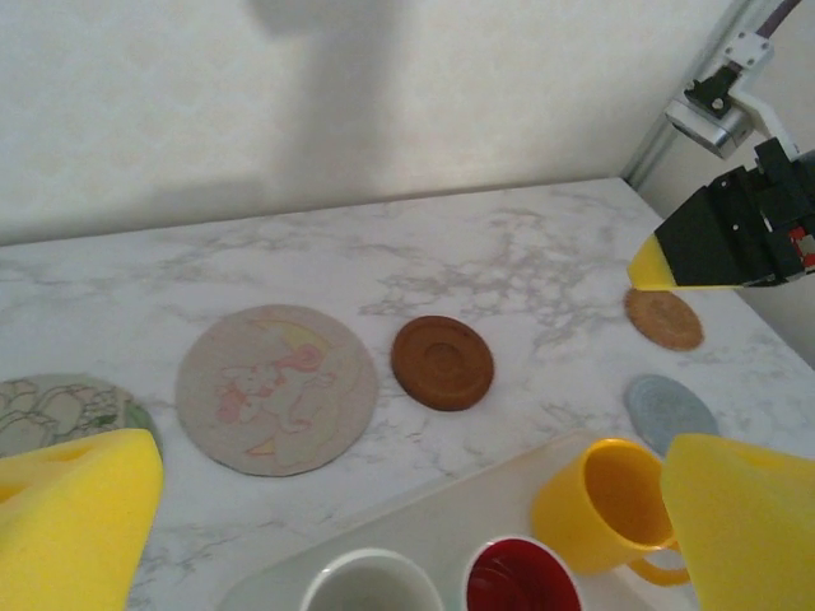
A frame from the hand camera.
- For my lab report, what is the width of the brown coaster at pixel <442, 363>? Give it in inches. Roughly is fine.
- About 4 in.
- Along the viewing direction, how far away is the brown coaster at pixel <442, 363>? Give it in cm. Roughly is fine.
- 51 cm.
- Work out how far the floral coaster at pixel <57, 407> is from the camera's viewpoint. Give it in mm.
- 401 mm or so.
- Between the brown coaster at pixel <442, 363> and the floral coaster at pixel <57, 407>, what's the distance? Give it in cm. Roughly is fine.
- Close to 34 cm.
